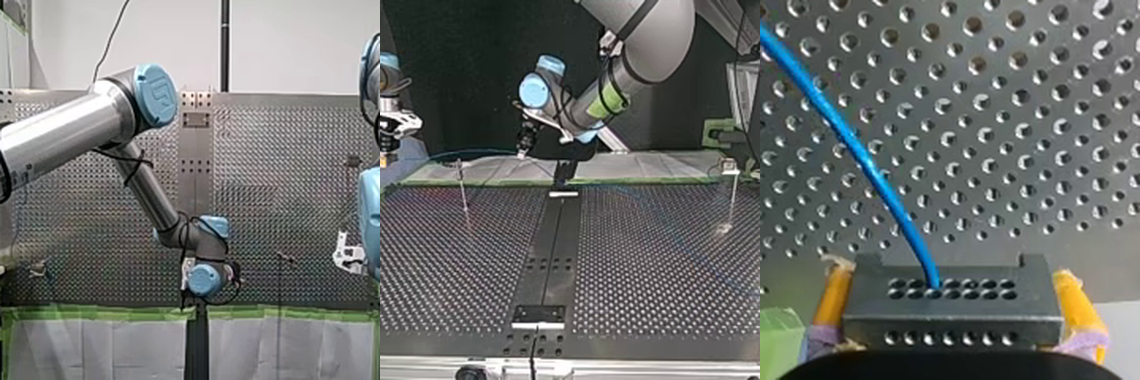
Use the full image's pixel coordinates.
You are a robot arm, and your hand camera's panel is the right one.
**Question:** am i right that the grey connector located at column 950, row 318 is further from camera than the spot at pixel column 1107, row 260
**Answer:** No.

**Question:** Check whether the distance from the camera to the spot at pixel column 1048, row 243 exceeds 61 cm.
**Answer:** No.

